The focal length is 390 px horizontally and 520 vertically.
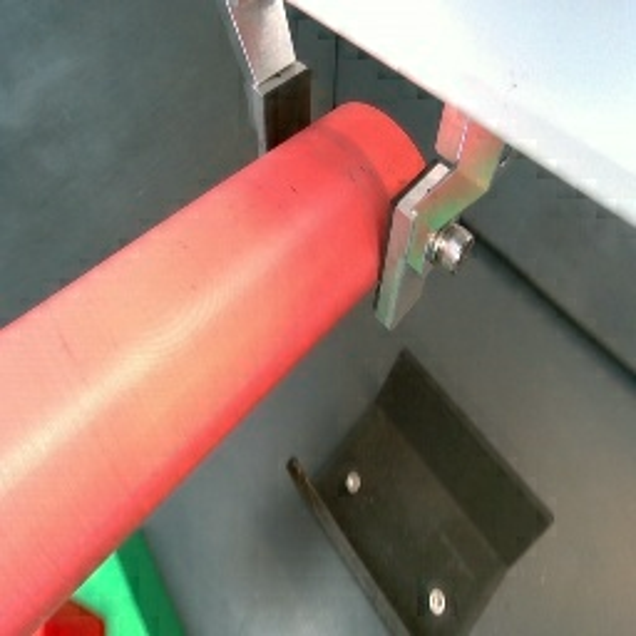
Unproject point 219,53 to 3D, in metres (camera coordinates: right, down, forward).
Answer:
(-0.085, -0.188, 0.362)

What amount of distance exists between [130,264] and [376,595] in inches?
7.07

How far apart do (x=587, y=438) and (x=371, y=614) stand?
0.594ft

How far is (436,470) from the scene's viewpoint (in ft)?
0.89

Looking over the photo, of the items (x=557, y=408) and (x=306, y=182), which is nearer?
(x=306, y=182)

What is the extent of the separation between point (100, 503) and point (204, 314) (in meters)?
0.04

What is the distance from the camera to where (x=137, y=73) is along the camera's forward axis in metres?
0.34

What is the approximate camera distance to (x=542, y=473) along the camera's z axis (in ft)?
0.90

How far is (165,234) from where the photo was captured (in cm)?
11.1

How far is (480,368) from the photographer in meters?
0.30

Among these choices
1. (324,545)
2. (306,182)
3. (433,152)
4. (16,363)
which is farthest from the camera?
(433,152)

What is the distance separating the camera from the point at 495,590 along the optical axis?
0.25 meters

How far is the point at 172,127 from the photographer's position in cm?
35.4

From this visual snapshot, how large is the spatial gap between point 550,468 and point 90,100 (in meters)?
0.42

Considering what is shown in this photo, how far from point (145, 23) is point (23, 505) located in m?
0.35

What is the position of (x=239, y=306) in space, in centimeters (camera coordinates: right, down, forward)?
(-1.9, -0.3, 10.6)

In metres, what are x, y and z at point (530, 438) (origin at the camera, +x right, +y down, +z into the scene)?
(0.161, 0.065, 0.282)

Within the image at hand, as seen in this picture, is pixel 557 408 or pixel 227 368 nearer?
pixel 227 368

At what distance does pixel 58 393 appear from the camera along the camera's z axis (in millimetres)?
86

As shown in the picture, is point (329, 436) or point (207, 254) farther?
point (329, 436)

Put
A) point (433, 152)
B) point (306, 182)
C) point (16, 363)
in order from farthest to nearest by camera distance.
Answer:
point (433, 152) > point (306, 182) > point (16, 363)

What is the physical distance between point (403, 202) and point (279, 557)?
0.22 meters

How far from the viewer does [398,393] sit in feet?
0.93
